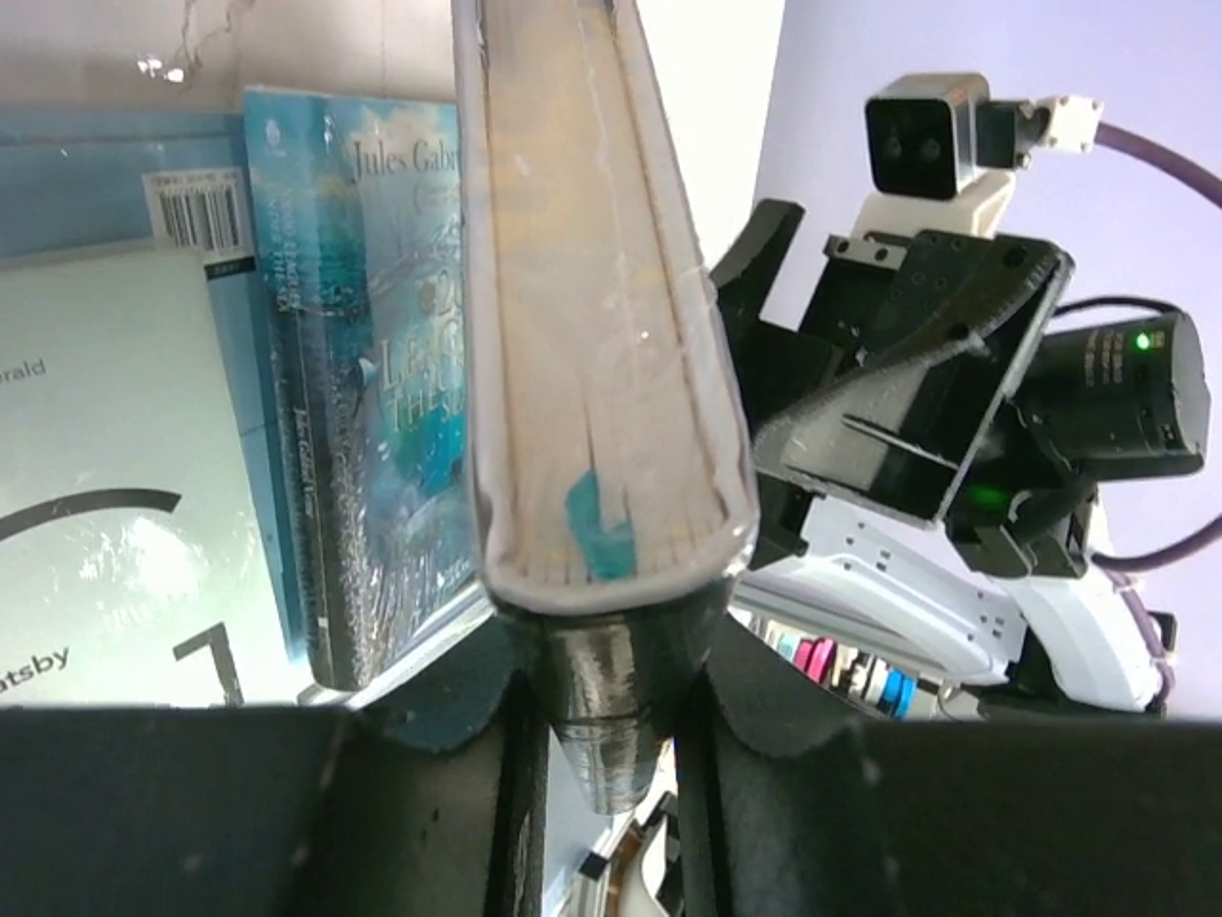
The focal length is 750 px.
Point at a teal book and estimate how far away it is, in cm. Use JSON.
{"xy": [354, 176], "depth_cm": 22.9}
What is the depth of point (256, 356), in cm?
25.4
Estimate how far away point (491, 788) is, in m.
0.076
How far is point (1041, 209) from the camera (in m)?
0.674
